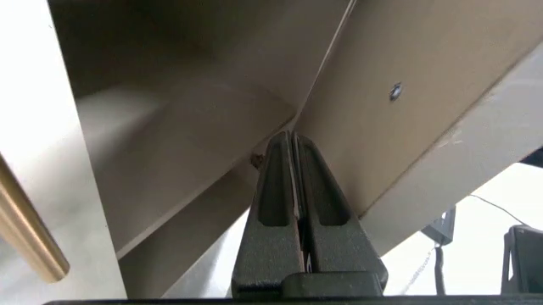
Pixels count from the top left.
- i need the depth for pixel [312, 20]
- 0.417 m or so.
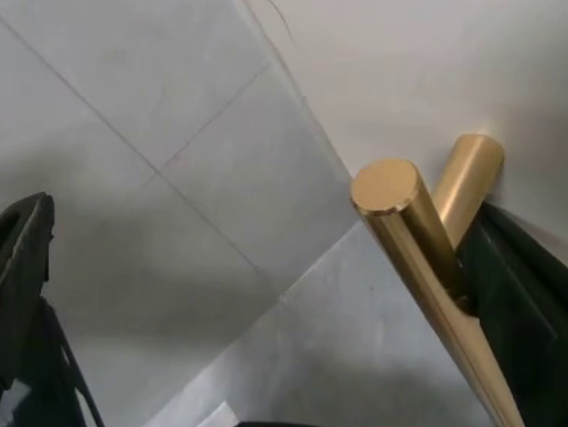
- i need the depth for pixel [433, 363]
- 0.774 m or so.
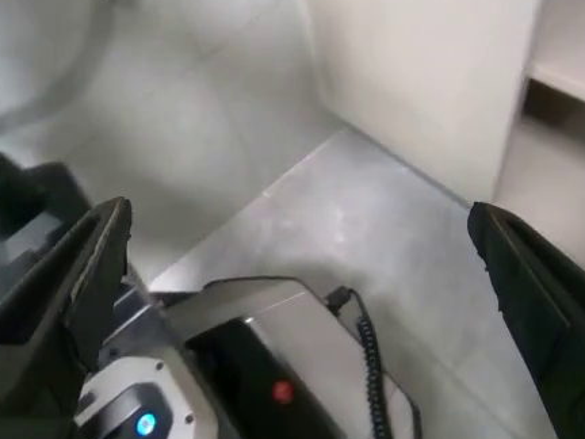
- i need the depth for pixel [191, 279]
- 1.023 m or so.
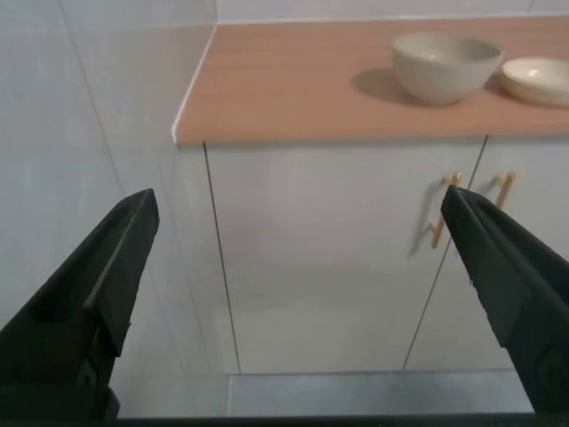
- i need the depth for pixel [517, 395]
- 0.924 m or so.
